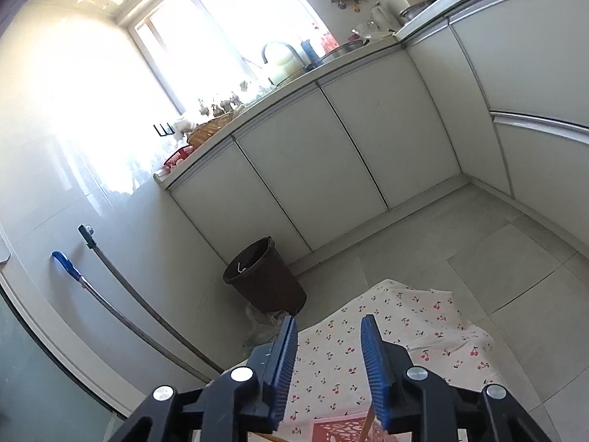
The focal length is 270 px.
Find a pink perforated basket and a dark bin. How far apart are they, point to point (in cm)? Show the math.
Pink perforated basket: pixel (334, 436), depth ≈ 25.9 cm
Dark bin: pixel (258, 272), depth ≈ 94.5 cm
Gap in the image plane ≈ 30.6 cm
Depth gap = 94.5 − 25.9 = 68.6 cm
Total distance = √(gap in the image plane² + depth gap²) = √(30.6² + 68.6²) = 75.1 cm
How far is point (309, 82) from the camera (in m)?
0.85
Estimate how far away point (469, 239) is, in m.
0.86
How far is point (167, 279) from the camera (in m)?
0.83
